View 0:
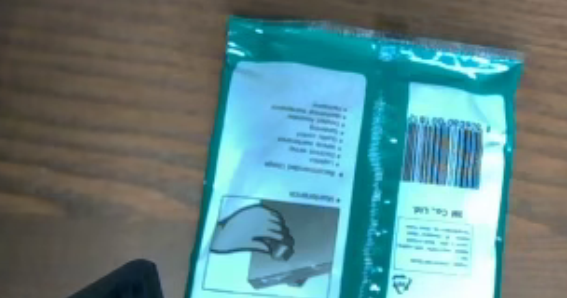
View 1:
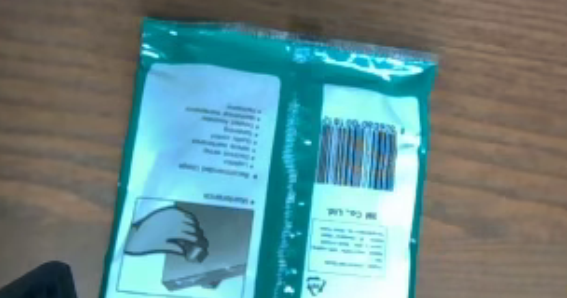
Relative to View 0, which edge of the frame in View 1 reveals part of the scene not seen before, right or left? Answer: right
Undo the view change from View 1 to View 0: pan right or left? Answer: right
